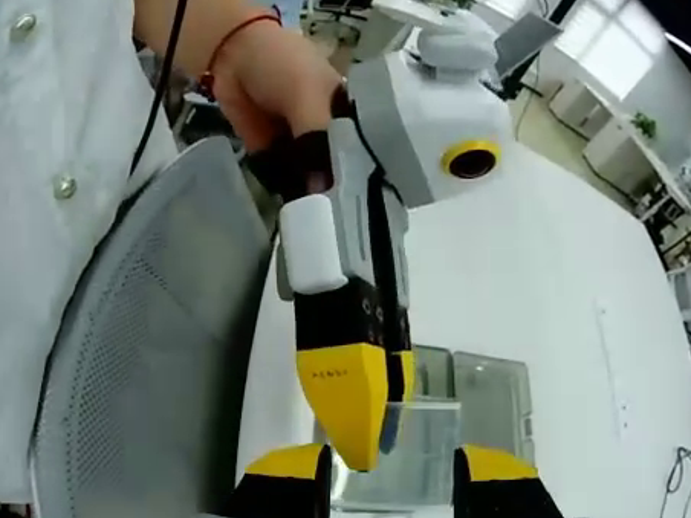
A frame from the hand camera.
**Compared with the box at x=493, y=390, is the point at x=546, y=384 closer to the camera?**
no

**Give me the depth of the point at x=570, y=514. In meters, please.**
about 0.247 meters

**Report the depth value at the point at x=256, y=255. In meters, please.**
about 0.356 meters

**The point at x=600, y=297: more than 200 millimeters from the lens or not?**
yes

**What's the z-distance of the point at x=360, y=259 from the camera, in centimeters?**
about 10.9 centimeters

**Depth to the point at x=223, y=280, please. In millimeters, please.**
about 308 millimeters

